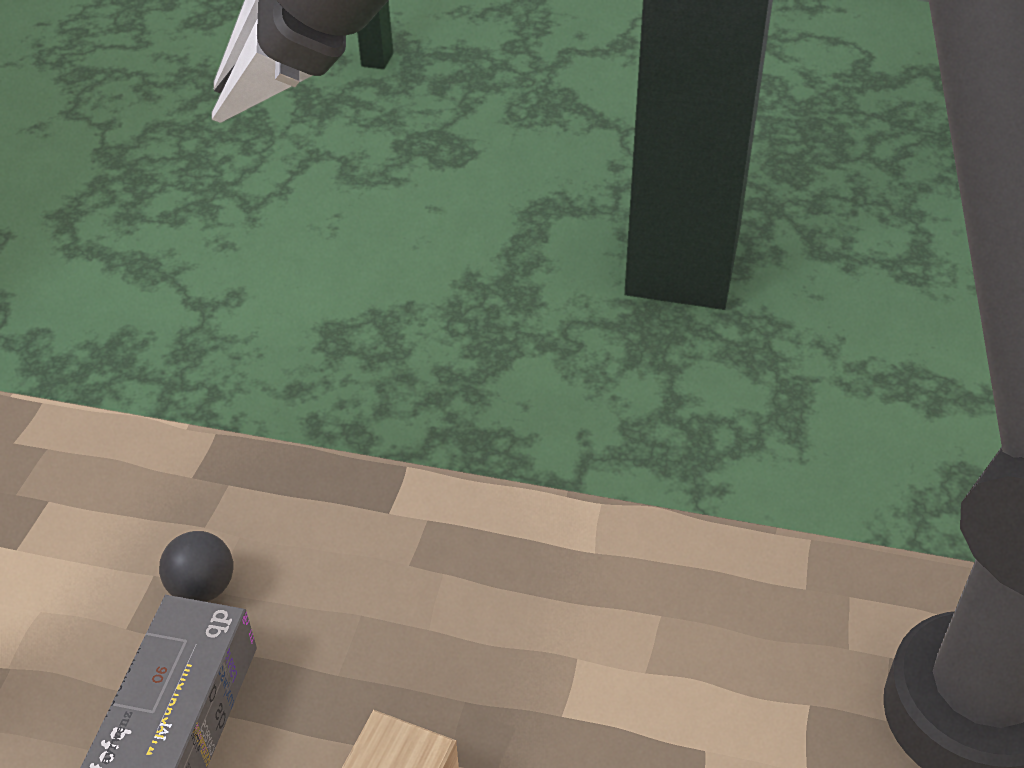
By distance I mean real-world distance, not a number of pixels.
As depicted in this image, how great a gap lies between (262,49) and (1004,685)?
1.606ft

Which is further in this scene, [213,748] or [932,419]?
[932,419]

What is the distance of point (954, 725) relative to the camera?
0.613m

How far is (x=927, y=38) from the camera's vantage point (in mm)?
2517

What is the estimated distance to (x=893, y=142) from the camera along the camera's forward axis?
2.274 metres

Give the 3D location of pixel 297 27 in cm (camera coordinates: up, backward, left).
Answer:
(18.8, -67.6, 11.3)

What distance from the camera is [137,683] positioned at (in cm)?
63.2

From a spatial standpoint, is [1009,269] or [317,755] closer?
[1009,269]

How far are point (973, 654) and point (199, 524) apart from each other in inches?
16.91

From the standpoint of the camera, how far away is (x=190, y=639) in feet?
2.132

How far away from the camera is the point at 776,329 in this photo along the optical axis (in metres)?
1.940

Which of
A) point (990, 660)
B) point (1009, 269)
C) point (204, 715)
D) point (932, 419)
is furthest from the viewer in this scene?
point (932, 419)

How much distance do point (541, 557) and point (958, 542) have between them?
1.087 m

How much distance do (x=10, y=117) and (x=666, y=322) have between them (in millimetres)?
1301

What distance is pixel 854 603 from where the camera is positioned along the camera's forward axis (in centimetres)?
70.5

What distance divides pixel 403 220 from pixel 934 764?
1.632 metres

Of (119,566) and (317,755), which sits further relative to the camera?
(119,566)

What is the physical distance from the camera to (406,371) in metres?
1.889

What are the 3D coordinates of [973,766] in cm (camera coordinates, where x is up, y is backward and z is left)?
(-18.2, -60.7, -21.9)

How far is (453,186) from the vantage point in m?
2.203

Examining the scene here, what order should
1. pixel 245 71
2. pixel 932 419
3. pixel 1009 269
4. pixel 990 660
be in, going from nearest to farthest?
pixel 1009 269 → pixel 990 660 → pixel 245 71 → pixel 932 419

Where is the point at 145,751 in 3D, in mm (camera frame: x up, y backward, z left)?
(-174, -607, 174)

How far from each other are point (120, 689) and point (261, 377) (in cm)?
127.7
